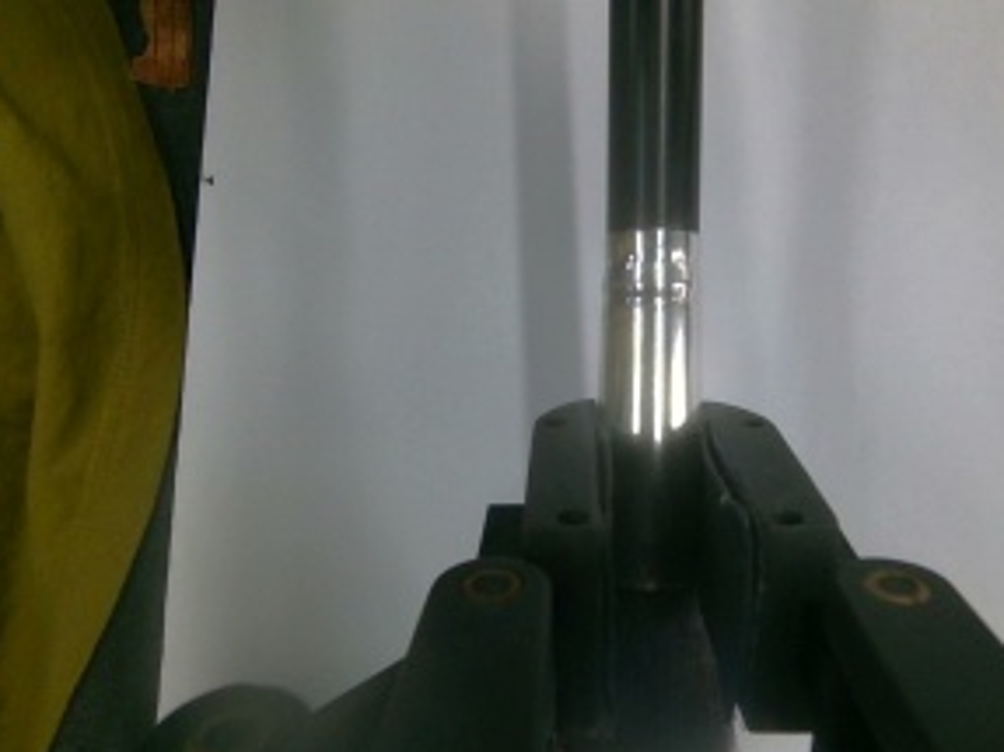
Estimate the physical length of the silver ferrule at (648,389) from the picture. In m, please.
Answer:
About 0.024 meters
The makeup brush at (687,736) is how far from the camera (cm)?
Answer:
About 8.9 centimeters
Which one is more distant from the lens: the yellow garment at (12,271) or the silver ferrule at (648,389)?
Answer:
The yellow garment
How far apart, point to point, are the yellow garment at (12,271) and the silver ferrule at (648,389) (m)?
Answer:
About 0.236 meters
